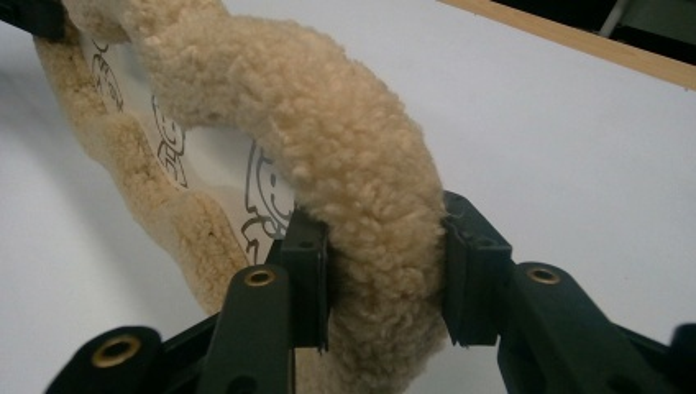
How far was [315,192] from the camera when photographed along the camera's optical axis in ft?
0.27

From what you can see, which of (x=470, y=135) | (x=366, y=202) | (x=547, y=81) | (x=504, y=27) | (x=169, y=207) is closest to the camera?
(x=366, y=202)

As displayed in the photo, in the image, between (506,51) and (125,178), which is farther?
(506,51)

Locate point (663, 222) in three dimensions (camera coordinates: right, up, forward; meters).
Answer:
(0.190, -0.015, 0.212)

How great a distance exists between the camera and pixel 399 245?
0.262 feet

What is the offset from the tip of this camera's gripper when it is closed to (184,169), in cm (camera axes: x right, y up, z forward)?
(-8.6, 1.9, 5.5)

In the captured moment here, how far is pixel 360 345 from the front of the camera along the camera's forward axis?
0.08 metres

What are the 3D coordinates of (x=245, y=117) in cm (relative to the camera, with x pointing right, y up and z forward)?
(-2.5, 1.9, 8.7)

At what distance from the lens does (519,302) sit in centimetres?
6.6

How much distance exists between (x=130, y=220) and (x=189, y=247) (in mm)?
74

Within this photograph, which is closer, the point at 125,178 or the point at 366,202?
the point at 366,202

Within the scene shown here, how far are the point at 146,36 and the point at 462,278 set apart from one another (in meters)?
0.12

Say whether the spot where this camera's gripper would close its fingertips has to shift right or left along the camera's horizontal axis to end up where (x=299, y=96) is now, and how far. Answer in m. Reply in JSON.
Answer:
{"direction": "left", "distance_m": 0.020}

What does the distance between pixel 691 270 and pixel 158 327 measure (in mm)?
275

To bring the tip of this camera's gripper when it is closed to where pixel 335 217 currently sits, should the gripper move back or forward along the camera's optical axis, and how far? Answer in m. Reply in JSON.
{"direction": "back", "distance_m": 0.032}

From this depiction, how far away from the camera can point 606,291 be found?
7.18 inches

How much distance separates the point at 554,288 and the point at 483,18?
39.1 centimetres

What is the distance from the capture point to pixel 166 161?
0.18 meters

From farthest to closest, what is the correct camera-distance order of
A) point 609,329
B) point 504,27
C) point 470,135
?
point 504,27 → point 470,135 → point 609,329

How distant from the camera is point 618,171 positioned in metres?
0.24

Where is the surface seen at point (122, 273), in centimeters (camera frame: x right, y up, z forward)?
(-11.4, -3.9, 17.9)

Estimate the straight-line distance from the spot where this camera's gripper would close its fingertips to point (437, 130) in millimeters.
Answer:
165

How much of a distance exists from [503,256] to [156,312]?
16.0cm

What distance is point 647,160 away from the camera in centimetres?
24.7

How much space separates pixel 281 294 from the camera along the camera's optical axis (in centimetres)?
6.5

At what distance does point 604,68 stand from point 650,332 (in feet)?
0.84

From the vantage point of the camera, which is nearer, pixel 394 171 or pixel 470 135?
pixel 394 171
